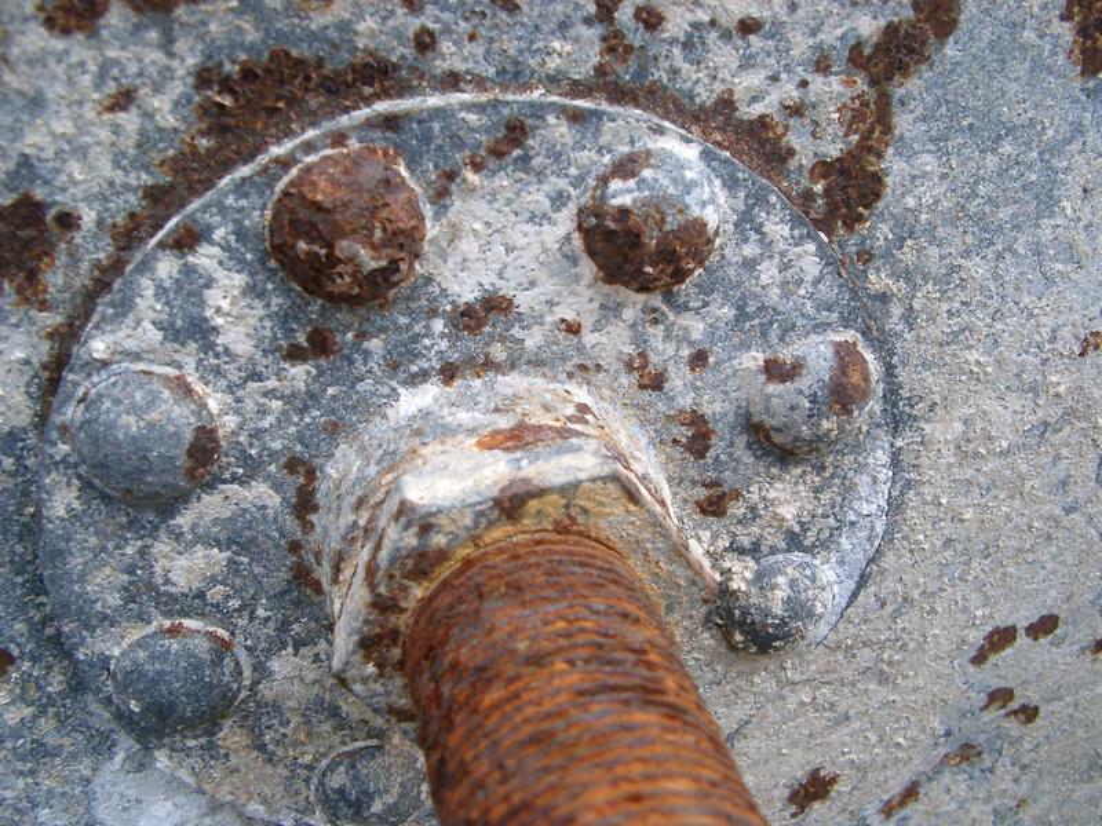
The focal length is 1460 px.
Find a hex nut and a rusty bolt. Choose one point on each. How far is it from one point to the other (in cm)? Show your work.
Hex nut: pixel (477, 515), depth ≈ 19.8 cm
Rusty bolt: pixel (349, 226), depth ≈ 20.0 cm
Difference in the image plane ≈ 4.3 cm
Depth difference = 20.0 - 19.8 = 0.2 cm
Total distance = √(difference in the image plane² + depth difference²) = √(4.3² + 0.2²) = 4.3 cm
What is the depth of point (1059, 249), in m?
0.233
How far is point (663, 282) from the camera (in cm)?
21.6
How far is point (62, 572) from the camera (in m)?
0.216
